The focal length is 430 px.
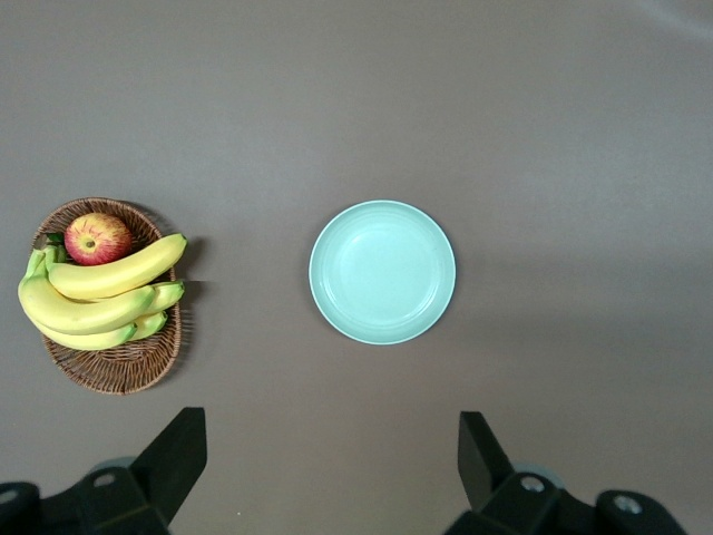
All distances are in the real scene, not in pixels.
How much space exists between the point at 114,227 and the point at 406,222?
1.256ft

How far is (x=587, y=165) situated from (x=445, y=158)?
19.4 cm

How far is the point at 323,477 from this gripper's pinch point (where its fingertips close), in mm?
559

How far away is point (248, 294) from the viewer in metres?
0.62

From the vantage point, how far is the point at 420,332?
59.7 cm

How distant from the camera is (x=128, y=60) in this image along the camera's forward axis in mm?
583

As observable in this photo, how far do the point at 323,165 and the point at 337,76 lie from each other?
0.12m

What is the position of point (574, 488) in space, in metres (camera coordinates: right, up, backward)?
(0.324, -0.327, -0.647)

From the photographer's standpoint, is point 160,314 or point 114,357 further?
point 114,357

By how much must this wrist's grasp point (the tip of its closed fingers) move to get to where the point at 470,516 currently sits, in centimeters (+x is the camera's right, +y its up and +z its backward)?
(3.3, 1.3, 7.8)

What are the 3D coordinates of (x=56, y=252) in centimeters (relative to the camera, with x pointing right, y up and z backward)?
(-39.6, 2.6, -55.8)

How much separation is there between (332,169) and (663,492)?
0.68 m

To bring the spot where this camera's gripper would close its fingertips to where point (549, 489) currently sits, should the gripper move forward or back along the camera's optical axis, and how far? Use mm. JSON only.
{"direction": "back", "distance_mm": 62}

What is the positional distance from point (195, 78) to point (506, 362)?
590mm

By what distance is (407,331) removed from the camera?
0.60m

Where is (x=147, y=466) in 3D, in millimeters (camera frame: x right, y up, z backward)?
(-57, -52, -114)

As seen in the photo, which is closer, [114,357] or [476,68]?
[476,68]

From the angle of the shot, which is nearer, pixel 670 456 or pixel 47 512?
pixel 47 512

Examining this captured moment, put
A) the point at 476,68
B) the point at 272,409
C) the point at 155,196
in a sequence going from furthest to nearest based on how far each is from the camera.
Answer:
the point at 272,409, the point at 155,196, the point at 476,68

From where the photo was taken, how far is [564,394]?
2.061 ft

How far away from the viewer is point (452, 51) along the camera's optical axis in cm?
56.8

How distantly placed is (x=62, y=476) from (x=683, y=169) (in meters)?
1.02

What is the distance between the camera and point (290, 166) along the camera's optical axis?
0.60 meters

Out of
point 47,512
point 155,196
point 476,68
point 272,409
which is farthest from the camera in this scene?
point 272,409

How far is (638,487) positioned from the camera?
64.4 centimetres

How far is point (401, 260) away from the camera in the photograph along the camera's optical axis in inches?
23.78

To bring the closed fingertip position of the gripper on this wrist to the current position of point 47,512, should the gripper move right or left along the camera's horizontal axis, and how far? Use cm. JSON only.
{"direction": "left", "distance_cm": 6.2}
